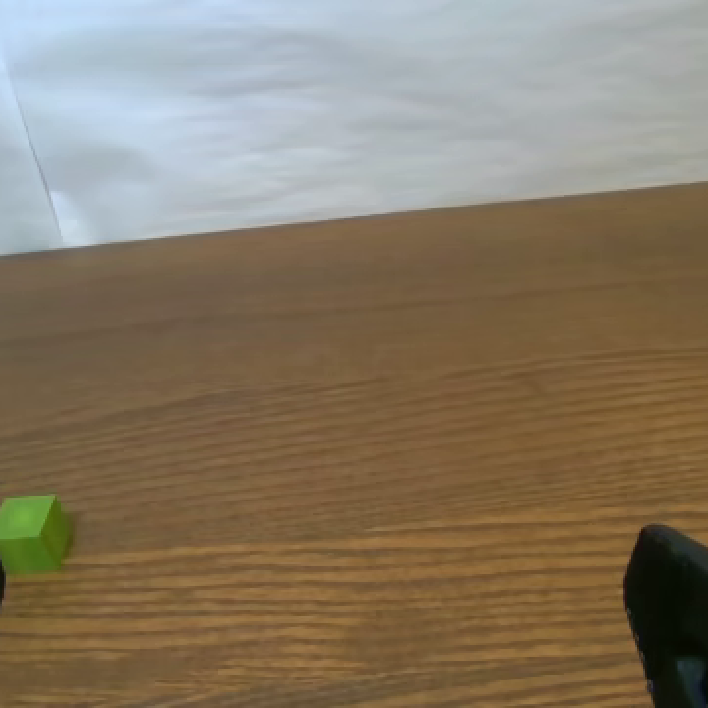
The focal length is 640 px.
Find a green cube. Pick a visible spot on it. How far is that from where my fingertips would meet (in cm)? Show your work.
Where the fingertips would meet: at (316, 551), depth ≈ 9.8 cm
Green cube: at (30, 524), depth ≈ 29.9 cm
Forward = object depth - fingertip depth = 29.9 - 9.8 = 20.1 cm
Right of the fingertips ≈ -13.3 cm
Down from the fingertips ≈ 4.7 cm
Distance = √(forward² + right² + down²) = √(20.1² + (-13.3)² + 4.7²) = 24.6 cm
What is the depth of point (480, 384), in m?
0.39
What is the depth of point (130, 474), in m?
0.36
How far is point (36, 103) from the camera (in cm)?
55.3
